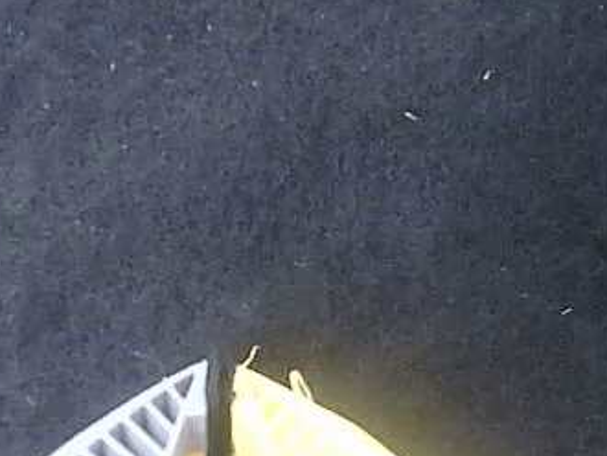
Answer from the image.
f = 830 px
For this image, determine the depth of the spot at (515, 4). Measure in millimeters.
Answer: 145 millimeters
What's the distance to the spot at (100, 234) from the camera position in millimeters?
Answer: 145 millimeters
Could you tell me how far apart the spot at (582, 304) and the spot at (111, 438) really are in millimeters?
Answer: 80 millimeters
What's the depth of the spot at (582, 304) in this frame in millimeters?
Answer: 140 millimeters
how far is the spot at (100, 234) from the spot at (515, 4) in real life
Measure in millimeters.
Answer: 82 millimeters
